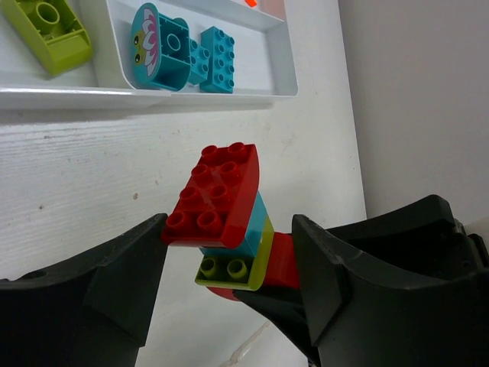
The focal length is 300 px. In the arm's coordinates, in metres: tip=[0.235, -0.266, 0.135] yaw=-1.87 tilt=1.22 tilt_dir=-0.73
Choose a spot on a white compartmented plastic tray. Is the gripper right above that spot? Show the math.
White compartmented plastic tray: at (265, 79)
Where the gripper would land: (234, 220)
Offset right in the image ≈ 0.200 m
Offset up in the image ≈ 0.197 m
Image right, in the arm's axes = (cos(yaw), sin(yaw)) = (cos(-1.87), sin(-1.87)) = (-0.295, -0.956)
Image up, in the arm's axes = (-sin(yaw), cos(yaw)) = (0.956, -0.295)
Move = offset right * image right + offset up * image up = 0.200 * (-0.295, -0.956) + 0.197 * (0.956, -0.295) = (0.129, -0.249) m
Target = tip + move = (0.235, -0.266) + (0.129, -0.249) = (0.364, -0.515) m
Length of the move = sqrt(0.129^2 + (-0.249)^2) = 0.280 m
Lined up (within 0.02 m)? 0.280 >= 0.02, so no
